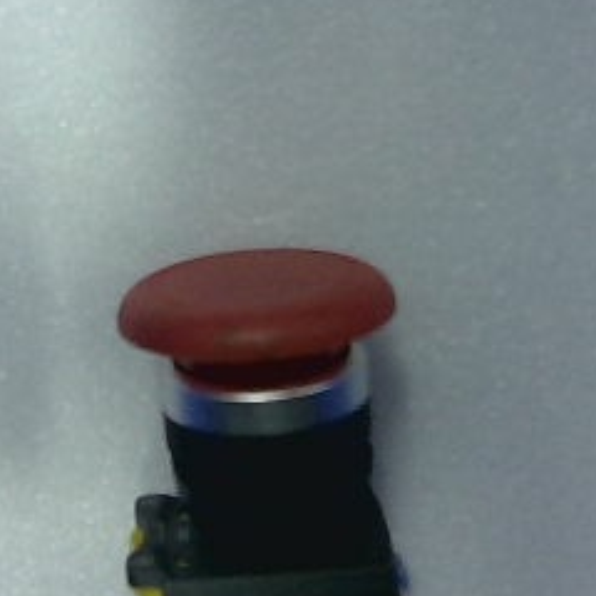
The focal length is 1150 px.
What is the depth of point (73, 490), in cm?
18.5
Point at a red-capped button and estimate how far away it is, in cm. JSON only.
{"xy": [227, 314], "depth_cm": 15.1}
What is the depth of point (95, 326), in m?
0.183
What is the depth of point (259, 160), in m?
0.180
